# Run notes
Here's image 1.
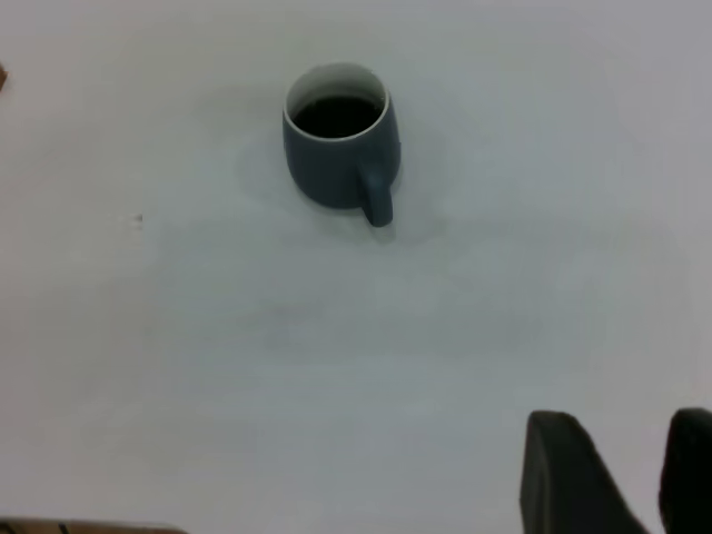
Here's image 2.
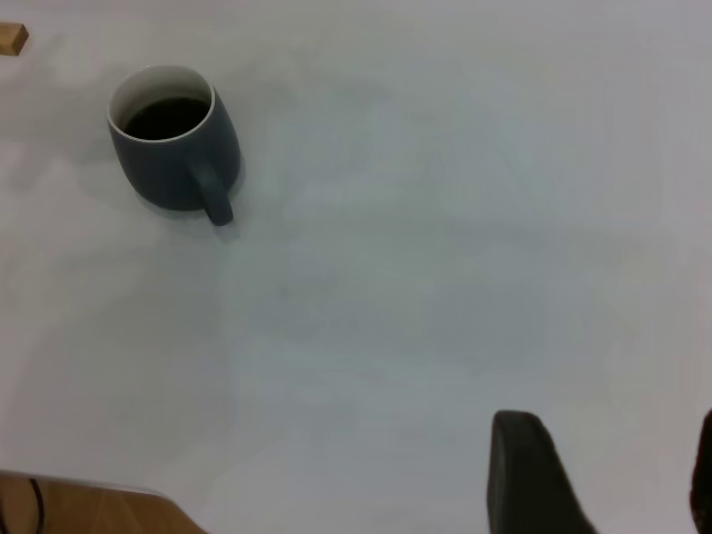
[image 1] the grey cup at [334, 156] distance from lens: 20 inches
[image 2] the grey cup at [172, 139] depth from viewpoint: 19 inches
